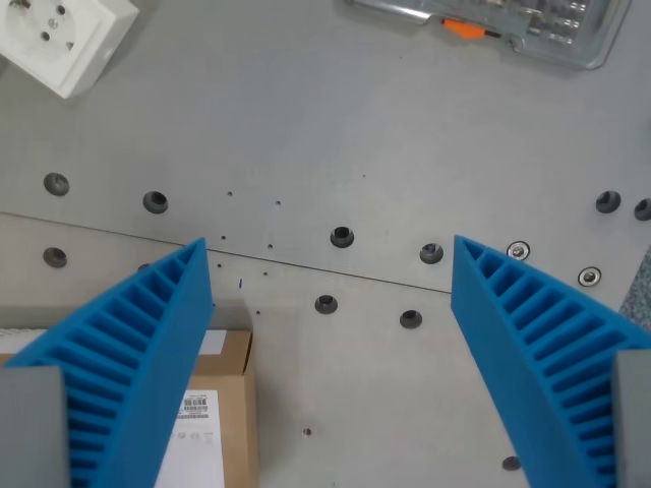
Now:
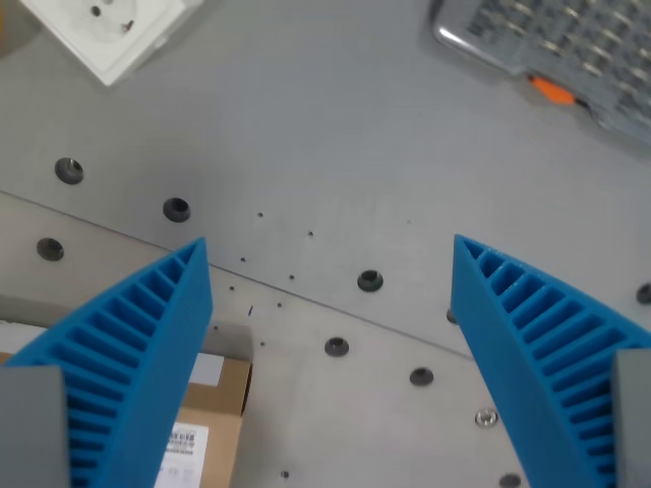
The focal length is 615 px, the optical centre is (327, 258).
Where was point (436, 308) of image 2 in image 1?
[409, 253]
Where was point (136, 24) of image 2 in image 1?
[77, 41]
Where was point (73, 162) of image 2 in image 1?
[59, 175]
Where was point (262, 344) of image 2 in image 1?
[258, 312]
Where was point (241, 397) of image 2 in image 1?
[243, 359]
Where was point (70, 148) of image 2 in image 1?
[53, 163]
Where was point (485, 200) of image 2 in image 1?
[430, 143]
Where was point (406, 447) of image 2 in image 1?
[411, 389]
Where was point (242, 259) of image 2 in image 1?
[223, 237]
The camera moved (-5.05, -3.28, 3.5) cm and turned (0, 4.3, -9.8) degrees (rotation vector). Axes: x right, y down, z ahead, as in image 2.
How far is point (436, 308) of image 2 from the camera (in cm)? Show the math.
In image 1: (409, 253)
Lens distortion: small
With the camera's turn undone = (409, 253) rotated by (0, -4.3, 9.8) degrees = (362, 263)
Shift in x = 362 − 436 = -74 px
Pixels from centre = 362 − 327 = 35 px
Depth = (focal length × move right − pixels from centre × move ahead) / shift = (615 × (-5.05) − 35 × 3.5) / (-74) = (-3105.75 − 122.5) / (-74) = -3228.25 / (-74) = 43.6 cm
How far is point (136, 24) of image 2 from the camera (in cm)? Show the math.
In image 1: (77, 41)
Lens distortion: small
With the camera's turn undone = (77, 41) rotated by (0, -4.3, 9.8) degrees = (64, -11)
Shift in x = 64 − 136 = -72 px
Pixels from centre = 64 − 327 = -263 px
Depth = (focal length × move right − pixels from centre × move ahead) / shift = (615 × (-5.05) − (-263) × 3.5) / (-72) = (-3105.75 − (-920.5)) / (-72) = -2185.25 / (-72) = 30.4 cm
